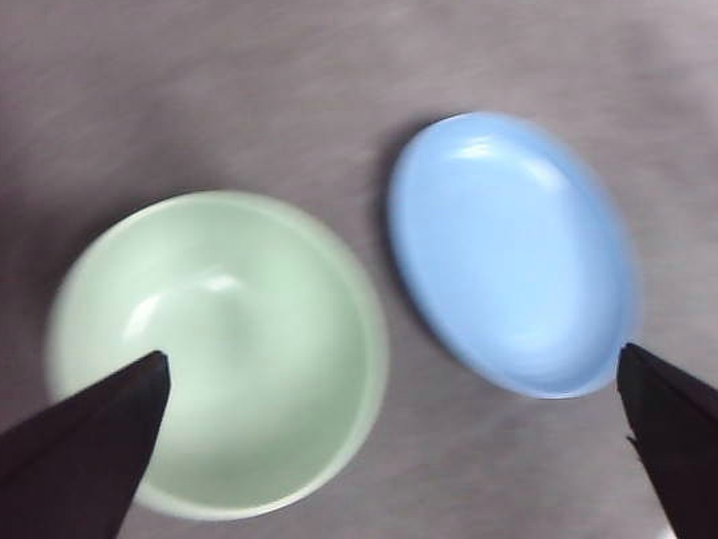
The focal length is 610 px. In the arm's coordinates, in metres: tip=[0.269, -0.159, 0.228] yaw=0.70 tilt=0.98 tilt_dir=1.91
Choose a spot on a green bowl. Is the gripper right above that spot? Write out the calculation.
Green bowl: at (219, 353)
Where the gripper would land: (192, 484)
Error right in the picture ≈ 0.002 m
Error up in the picture ≈ 0.061 m
Picture right, in the arm's axes = (cos(yaw), sin(yaw)) = (cos(0.70), sin(0.70)) = (0.765, 0.644)
Picture up, in the arm's axes = (-sin(yaw), cos(yaw)) = (-0.644, 0.765)
Move = error right * picture right + error up * picture up = 0.002 * (0.765, 0.644) + 0.061 * (-0.644, 0.765) = (-0.038, 0.048) m
New position = tip + move = (0.269, -0.159) + (-0.038, 0.048) = (0.231, -0.111) m
Length of the move = sqrt((-0.038)^2 + 0.048^2) = 0.061 m
Lined up (within 0.02 m)? 0.061 >= 0.02, so no
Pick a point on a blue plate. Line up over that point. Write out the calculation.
Blue plate: at (510, 250)
Where the gripper would land: (192, 484)
Error right in the picture ≈ 0.189 m
Error up in the picture ≈ 0.160 m
Picture right, in the arm's axes = (cos(yaw), sin(yaw)) = (cos(0.70), sin(0.70)) = (0.765, 0.644)
Picture up, in the arm's axes = (-sin(yaw), cos(yaw)) = (-0.644, 0.765)
Move = error right * picture right + error up * picture up = 0.189 * (0.765, 0.644) + 0.160 * (-0.644, 0.765) = (0.042, 0.244) m
New position = tip + move = (0.269, -0.159) + (0.042, 0.244) = (0.311, 0.085) m
Length of the move = sqrt(0.042^2 + 0.244^2) = 0.248 m
Lined up before the move (within 0.02 m)? 0.248 >= 0.02, so no
